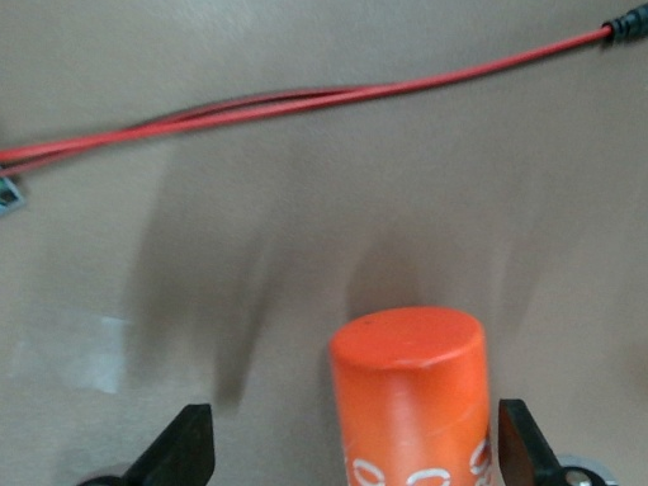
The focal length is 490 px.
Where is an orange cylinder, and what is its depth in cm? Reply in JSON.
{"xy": [408, 367], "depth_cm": 12.3}
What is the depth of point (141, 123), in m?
0.143
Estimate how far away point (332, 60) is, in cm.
15.3
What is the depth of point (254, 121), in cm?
15.0
